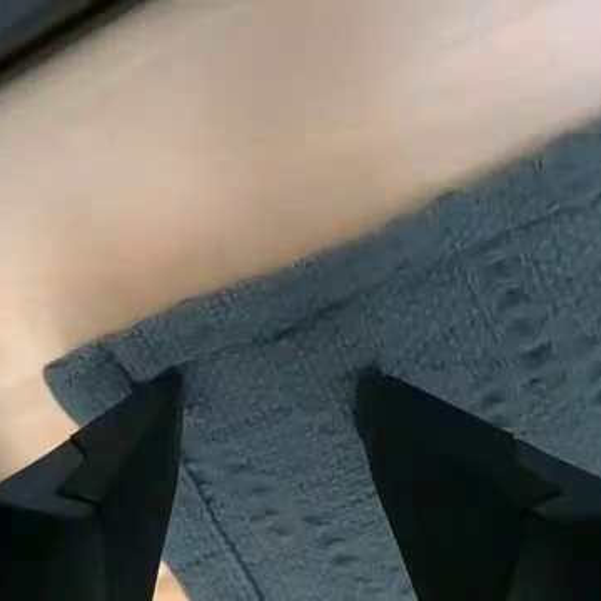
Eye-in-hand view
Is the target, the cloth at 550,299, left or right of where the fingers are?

right

